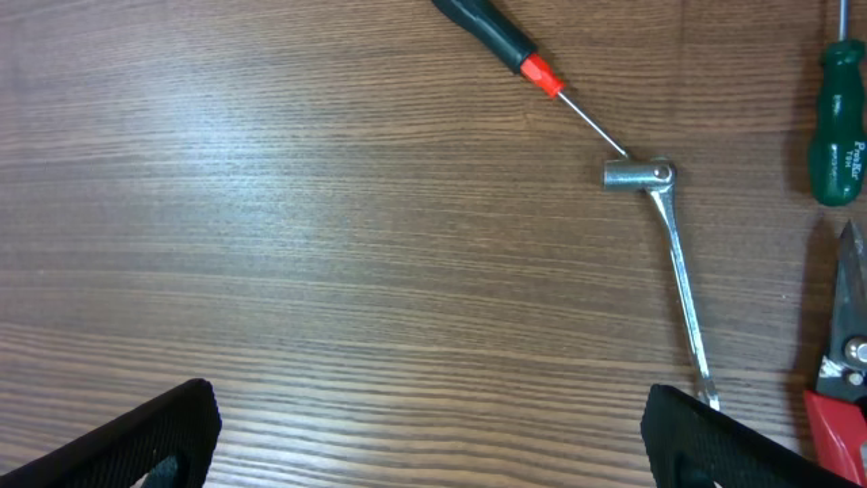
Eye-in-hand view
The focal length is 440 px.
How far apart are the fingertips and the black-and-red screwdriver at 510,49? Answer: Roughly 19.2 cm.
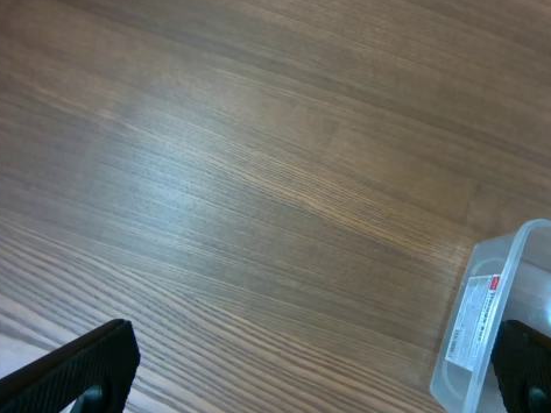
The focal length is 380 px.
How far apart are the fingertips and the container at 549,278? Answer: Roughly 39.1 cm.
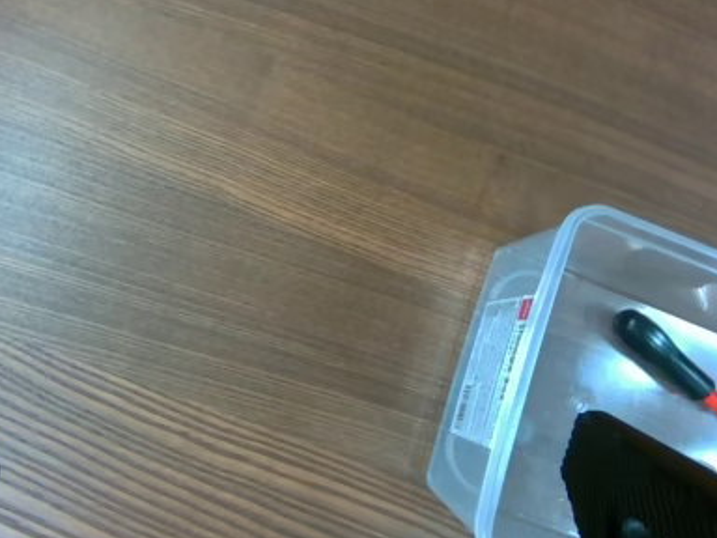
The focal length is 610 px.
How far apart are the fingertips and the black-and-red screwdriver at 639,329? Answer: Roughly 36.9 cm.
